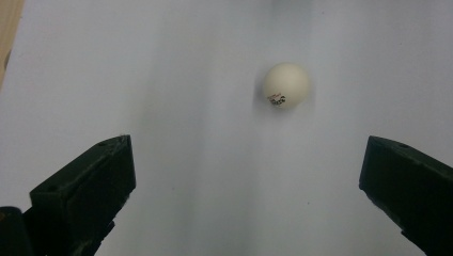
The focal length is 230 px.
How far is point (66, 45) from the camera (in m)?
0.294
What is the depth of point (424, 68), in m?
0.208
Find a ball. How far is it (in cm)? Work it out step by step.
Position in the image: (285, 85)
Opposite edges: (264, 75), (307, 96)
Size in pixels = sqrt((307 - 264)^2 + (96 - 75)^2) = 48 px
Actual size: about 4.0 cm
Distance = focal length * actual size / size in pixels = 230 * 4.0 / 48 = 19.2 cm
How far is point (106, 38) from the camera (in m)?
0.283
